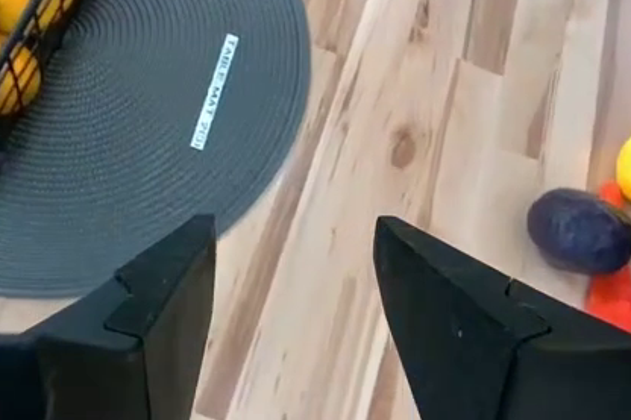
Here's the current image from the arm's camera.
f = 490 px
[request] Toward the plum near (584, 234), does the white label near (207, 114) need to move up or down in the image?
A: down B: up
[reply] A
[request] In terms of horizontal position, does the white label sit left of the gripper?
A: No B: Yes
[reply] B
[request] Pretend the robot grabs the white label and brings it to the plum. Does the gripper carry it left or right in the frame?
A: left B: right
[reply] B
